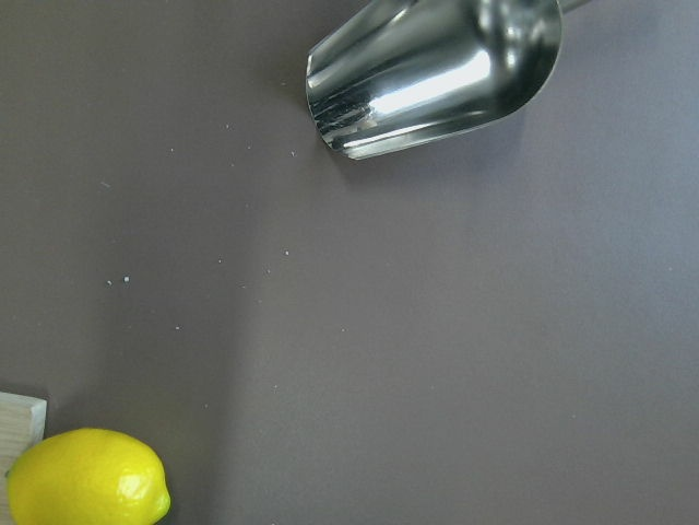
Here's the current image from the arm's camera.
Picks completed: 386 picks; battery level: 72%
From this vantage point, how far off is the spot at (631, 26)? Answer in a sentence.
Answer: The depth of the spot at (631, 26) is 32.2 centimeters.
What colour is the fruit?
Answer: Bright yellow
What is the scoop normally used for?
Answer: It is used to pick up and transfer loose dry goods such as flour, grain or ice.
How do the lemon seen at (87, 479) and the spot at (6, 275) compare, which is closer to the camera? Answer in a sentence.
Answer: Between the lemon seen at (87, 479) and the spot at (6, 275), the one that comes first in depth is the lemon seen at (87, 479).
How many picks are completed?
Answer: 386 picks
Along the viewing direction, how far away is the steel scoop seen at (436, 72)? Answer in a sentence.
Answer: Measured from the camera, the steel scoop seen at (436, 72) is 29.4 centimeters away.
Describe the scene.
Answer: A shiny metal scoop lies at the top of a plain, dark greyish-brown surface, and a lemon sits in the bottom left corner. Beside the lemon is the edge of a pale, wooden-looking object. A few tiny white specks are scattered on the surface.
